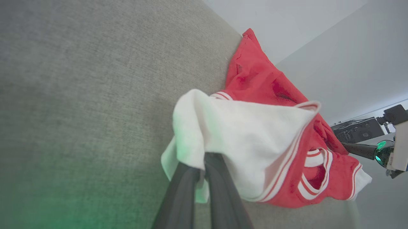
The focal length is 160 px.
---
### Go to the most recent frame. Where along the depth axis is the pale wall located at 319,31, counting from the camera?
I'd say 584 millimeters.

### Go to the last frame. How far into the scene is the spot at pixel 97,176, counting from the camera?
Looks like 76 millimeters.

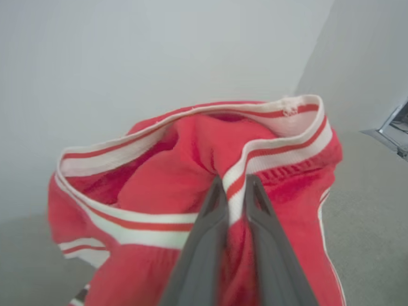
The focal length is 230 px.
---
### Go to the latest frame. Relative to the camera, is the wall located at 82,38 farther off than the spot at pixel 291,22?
no

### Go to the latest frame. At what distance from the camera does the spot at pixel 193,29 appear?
It's about 406 millimeters away.

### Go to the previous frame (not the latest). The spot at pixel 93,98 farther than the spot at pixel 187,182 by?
by 24 millimeters

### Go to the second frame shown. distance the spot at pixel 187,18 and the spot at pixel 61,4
Around 179 millimeters.

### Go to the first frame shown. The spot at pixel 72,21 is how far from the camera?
I'd say 97 millimeters.

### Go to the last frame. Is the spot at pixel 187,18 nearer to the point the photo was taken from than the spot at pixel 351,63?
yes

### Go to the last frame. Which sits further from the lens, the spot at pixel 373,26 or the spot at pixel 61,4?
It's the spot at pixel 373,26.

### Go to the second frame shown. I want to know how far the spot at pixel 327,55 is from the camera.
571 millimeters, roughly.

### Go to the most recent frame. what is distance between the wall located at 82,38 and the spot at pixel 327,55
Just about 561 millimeters.

